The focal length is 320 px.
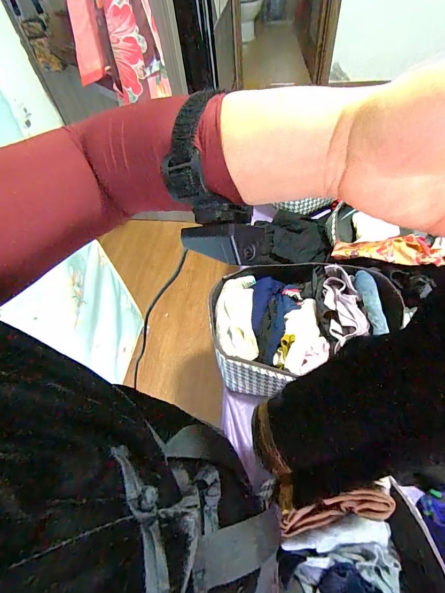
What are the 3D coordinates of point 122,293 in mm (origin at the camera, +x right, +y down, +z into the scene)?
(-403, -23, 1293)

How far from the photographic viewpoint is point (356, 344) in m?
0.603

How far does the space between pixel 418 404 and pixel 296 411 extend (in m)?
0.194

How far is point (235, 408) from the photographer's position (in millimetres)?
907

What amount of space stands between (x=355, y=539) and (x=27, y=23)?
1881mm

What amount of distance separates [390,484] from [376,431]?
0.206 metres

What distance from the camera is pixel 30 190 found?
24.1 cm

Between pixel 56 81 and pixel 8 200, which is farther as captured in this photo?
pixel 56 81

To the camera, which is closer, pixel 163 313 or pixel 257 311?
pixel 257 311

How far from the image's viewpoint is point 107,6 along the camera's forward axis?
0.945 m

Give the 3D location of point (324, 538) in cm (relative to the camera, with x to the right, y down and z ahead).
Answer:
(18.5, 43.3, 61.6)

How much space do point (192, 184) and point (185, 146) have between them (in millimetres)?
26

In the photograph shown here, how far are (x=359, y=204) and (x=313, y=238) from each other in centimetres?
97.4

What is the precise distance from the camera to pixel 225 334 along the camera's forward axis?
81.6 cm

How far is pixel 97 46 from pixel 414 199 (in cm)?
138.5

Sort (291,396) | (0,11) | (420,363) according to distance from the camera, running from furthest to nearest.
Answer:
(0,11) > (291,396) > (420,363)

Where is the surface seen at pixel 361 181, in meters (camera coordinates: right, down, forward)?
(0.072, -0.060, 0.157)

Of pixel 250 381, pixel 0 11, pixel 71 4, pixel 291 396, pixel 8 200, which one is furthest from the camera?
pixel 0 11

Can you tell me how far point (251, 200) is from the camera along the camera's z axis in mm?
212

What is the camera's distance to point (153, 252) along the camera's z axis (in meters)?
1.771

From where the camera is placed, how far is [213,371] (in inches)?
56.05

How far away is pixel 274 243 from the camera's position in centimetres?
110.9
